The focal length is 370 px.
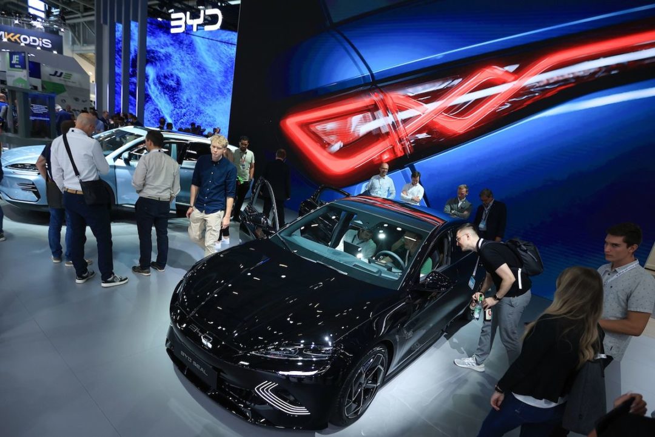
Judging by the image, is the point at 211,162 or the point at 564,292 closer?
the point at 564,292

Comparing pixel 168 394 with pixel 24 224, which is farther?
pixel 24 224

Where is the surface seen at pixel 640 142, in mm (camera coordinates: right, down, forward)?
(4141, -1010, 4832)

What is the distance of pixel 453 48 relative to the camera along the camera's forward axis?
6.36 metres

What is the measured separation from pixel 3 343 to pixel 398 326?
302 centimetres

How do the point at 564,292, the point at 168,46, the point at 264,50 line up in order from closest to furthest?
1. the point at 564,292
2. the point at 264,50
3. the point at 168,46

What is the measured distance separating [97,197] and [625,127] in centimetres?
642

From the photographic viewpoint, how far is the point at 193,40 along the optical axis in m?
15.8

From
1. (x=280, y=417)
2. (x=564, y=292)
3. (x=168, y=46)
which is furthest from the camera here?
(x=168, y=46)

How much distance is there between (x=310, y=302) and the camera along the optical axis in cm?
249

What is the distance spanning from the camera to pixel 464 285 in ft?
12.0

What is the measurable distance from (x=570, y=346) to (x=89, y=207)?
386cm

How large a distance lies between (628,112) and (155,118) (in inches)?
681

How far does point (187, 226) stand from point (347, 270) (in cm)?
417

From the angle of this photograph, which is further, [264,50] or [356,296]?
[264,50]

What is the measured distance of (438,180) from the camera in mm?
6855

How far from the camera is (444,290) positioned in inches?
108

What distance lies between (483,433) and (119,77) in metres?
17.9

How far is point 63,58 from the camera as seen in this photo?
52.9 ft

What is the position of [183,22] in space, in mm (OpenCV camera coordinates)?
(-4904, -6690, 12445)

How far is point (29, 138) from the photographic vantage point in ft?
39.9

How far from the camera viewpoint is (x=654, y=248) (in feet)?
16.5

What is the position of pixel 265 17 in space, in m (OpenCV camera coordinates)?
(-1.45, -4.69, 8.52)
